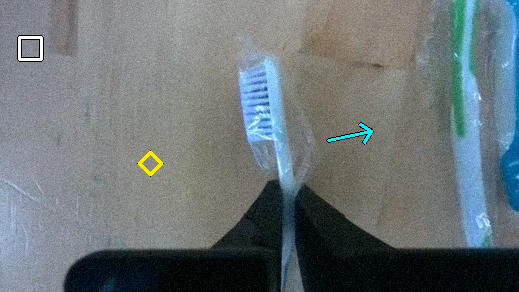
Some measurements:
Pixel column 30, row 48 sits 9.2 cm from the camera.
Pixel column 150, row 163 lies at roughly 9.7 cm from the camera.
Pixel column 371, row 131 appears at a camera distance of 9.3 cm.
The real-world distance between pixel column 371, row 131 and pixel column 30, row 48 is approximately 12.5 cm.
